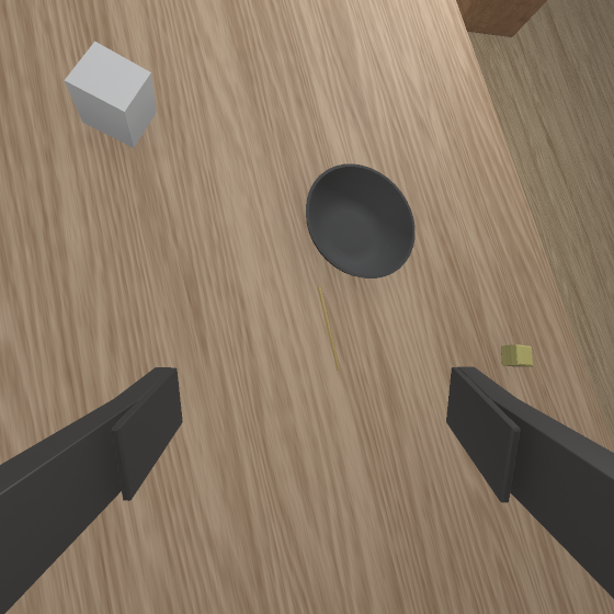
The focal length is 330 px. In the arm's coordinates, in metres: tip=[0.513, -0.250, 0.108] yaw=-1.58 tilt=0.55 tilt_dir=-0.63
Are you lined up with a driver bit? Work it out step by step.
Driver bit: pixel (329, 328)
Where the gripper would land: (242, 383)
Gap right in the picture ~ 0.081 m
Gap up in the picture ~ 0.051 m
Picture right, in the arm's axes = (cos(yaw), sin(yaw)) = (cos(-1.58), sin(-1.58)) = (-0.009, -1.000)
Picture up, in the arm's axes = (-sin(yaw), cos(yaw)) = (1.000, -0.009)
Move = gap right * picture right + gap up * picture up = 0.081 * (-0.009, -1.000) + 0.051 * (1.000, -0.009) = (0.050, -0.081) m
New position = tip + move = (0.513, -0.250) + (0.050, -0.081) = (0.563, -0.331) m
Length of the move = sqrt(0.050**2 + (-0.081)**2) = 0.095 m
Lined up (within 0.02 m)? 0.095 >= 0.02, so no
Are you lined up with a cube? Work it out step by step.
Cube: pixel (112, 94)
Where the gripper would land: (242, 383)
Gap right in the picture ~ -0.112 m
Gap up in the picture ~ 0.215 m
Picture right, in the arm's axes = (cos(yaw), sin(yaw)) = (cos(-1.58), sin(-1.58)) = (-0.009, -1.000)
Picture up, in the arm's axes = (-sin(yaw), cos(yaw)) = (1.000, -0.009)
Move = gap right * picture right + gap up * picture up = -0.112 * (-0.009, -1.000) + 0.215 * (1.000, -0.009) = (0.216, 0.110) m
New position = tip + move = (0.513, -0.250) + (0.216, 0.110) = (0.729, -0.140) m
Length of the move = sqrt(0.216**2 + 0.110**2) = 0.242 m
Lined up (within 0.02 m)? 0.242 >= 0.02, so no
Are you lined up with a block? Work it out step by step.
Block: pixel (516, 355)
Where the gripper would land: (242, 383)
Gap right in the picture ~ 0.294 m
Gap up in the picture ~ 0.028 m
Picture right, in the arm's axes = (cos(yaw), sin(yaw)) = (cos(-1.58), sin(-1.58)) = (-0.009, -1.000)
Picture up, in the arm's axes = (-sin(yaw), cos(yaw)) = (1.000, -0.009)
Move = gap right * picture right + gap up * picture up = 0.294 * (-0.009, -1.000) + 0.028 * (1.000, -0.009) = (0.025, -0.294) m
New position = tip + move = (0.513, -0.250) + (0.025, -0.294) = (0.538, -0.544) m
Length of the move = sqrt(0.025**2 + (-0.294)**2) = 0.295 m
Lined up (within 0.02 m)? 0.295 >= 0.02, so no
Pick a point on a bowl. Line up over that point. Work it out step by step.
Bowl: pixel (360, 220)
Where the gripper would land: (242, 383)
Gap right in the picture ~ 0.116 m
Gap up in the picture ~ 0.166 m
Picture right, in the arm's axes = (cos(yaw), sin(yaw)) = (cos(-1.58), sin(-1.58)) = (-0.009, -1.000)
Picture up, in the arm's axes = (-sin(yaw), cos(yaw)) = (1.000, -0.009)
Move = gap right * picture right + gap up * picture up = 0.116 * (-0.009, -1.000) + 0.166 * (1.000, -0.009) = (0.165, -0.117) m
New position = tip + move = (0.513, -0.250) + (0.165, -0.117) = (0.678, -0.367) m
Length of the move = sqrt(0.165**2 + (-0.117)**2) = 0.202 m
Lined up before the move (within 0.02 m)? 0.202 >= 0.02, so no
